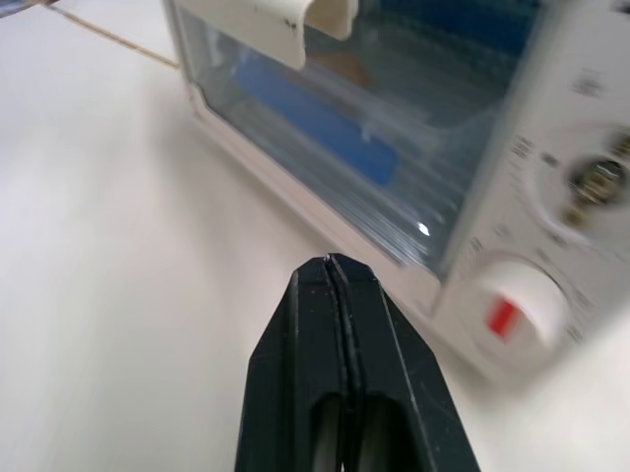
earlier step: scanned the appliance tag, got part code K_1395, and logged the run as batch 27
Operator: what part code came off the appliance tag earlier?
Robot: the part code from the tag was K_1395.
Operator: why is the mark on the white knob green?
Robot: it's not green, it's red
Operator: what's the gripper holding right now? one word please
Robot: nothing
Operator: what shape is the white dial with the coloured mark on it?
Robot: the white dial is round.
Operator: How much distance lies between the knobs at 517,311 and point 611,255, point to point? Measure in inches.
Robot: 1.4
